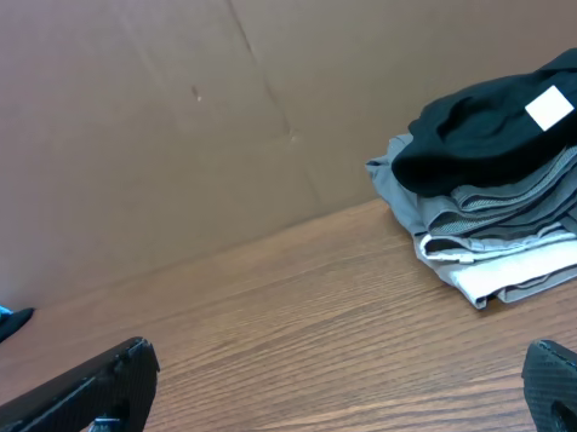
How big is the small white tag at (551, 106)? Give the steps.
Real span ≈ 2.6 cm
Edges: (535, 119), (563, 97)
Span in the image = sqrt((563 - 535)^2 + (119 - 97)^2) = 36 px
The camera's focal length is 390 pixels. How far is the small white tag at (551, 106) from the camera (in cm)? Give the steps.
Depth = focal length * real span / span in the image = 390 * 2.6 / 36 = 28.2 cm
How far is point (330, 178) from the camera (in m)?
0.63
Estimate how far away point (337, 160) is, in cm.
61.7
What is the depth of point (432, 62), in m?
0.55
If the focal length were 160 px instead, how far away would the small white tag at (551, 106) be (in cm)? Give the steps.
Depth = focal length * real span / span in the image = 160 * 2.6 / 36 = 11.6 cm
